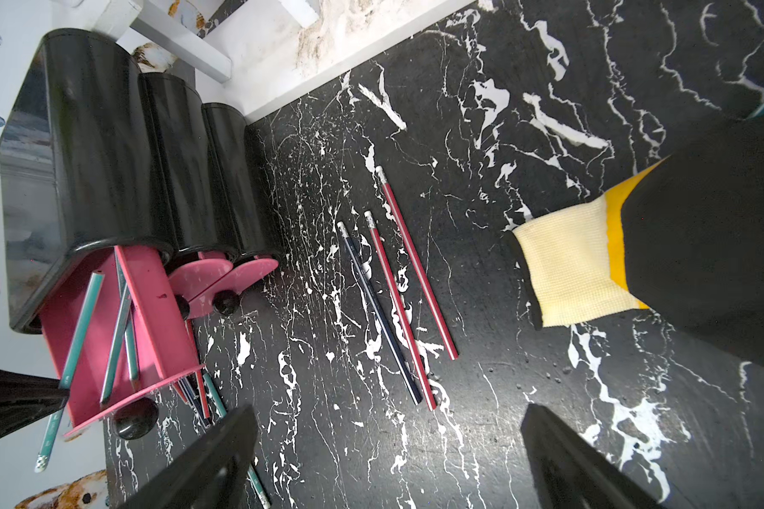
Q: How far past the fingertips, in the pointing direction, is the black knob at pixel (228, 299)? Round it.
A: 0.23 m.
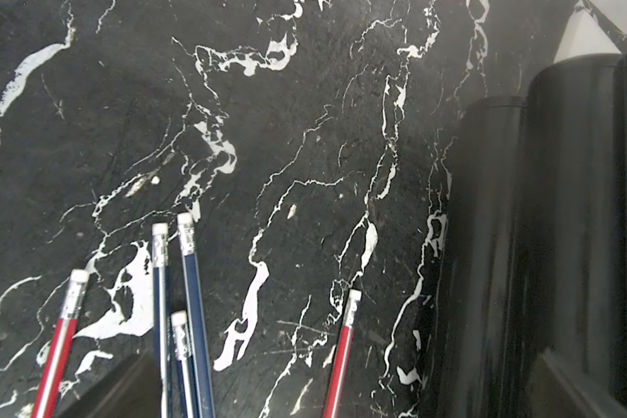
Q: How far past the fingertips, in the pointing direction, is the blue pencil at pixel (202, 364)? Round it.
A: 0.06 m.
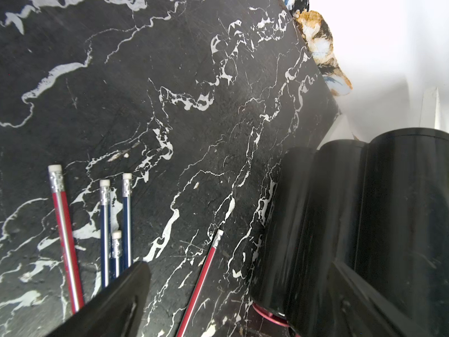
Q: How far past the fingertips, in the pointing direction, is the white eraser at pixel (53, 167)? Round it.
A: 0.06 m.
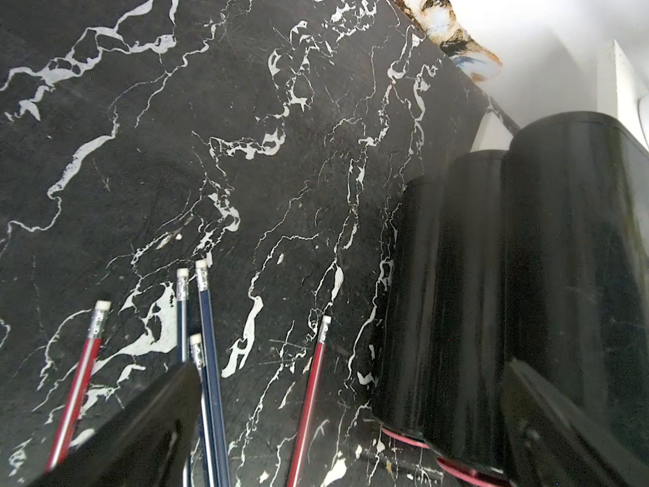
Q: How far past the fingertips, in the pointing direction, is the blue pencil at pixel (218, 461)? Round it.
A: 0.05 m.
